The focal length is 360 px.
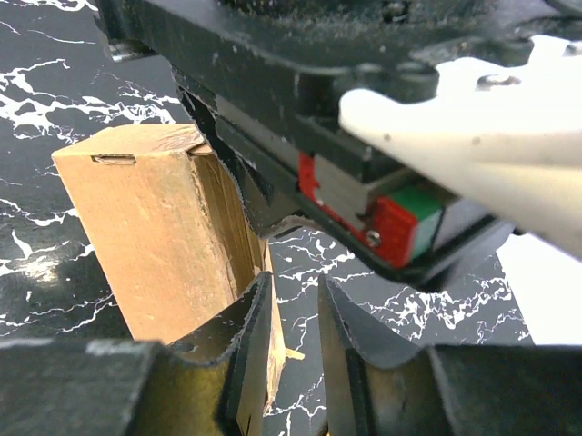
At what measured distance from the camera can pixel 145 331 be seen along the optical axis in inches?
7.71

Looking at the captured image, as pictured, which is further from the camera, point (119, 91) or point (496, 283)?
point (496, 283)

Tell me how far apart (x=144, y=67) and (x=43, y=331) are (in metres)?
0.270

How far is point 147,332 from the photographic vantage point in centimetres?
19.6

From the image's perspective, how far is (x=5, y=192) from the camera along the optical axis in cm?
26.8

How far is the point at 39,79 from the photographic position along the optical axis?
0.309 meters

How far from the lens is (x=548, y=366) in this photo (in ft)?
0.104

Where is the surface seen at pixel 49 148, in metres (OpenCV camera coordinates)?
(-0.205, -0.062, 0.295)

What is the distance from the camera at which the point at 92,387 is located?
3.1 cm

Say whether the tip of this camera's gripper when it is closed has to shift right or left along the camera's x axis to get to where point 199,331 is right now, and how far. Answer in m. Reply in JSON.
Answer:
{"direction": "left", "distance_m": 0.019}

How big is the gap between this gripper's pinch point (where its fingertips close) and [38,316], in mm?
215

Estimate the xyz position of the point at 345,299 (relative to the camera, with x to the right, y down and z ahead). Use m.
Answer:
(0.015, 0.022, 0.103)

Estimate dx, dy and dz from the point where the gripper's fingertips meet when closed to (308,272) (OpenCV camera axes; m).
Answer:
(0.017, 0.037, 0.246)

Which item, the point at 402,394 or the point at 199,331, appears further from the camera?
the point at 199,331

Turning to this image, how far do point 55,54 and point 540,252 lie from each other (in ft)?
2.355

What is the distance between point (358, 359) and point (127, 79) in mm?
387

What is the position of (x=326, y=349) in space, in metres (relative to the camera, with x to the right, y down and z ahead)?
(0.010, 0.038, 0.106)

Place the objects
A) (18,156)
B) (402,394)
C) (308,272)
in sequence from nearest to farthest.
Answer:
(402,394) → (18,156) → (308,272)

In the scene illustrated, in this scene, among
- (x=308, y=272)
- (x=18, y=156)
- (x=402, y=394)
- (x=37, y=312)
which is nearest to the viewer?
(x=402, y=394)

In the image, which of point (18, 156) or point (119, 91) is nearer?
point (18, 156)

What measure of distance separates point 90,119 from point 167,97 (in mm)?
83

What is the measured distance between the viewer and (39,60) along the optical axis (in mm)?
315

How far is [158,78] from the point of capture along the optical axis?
376mm

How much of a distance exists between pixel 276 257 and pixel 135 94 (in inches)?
8.63

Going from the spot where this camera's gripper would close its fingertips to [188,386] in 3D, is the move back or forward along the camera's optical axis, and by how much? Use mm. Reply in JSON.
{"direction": "back", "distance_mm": 101}

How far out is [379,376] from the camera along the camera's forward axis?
0.049 m

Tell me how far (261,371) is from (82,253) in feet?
0.743
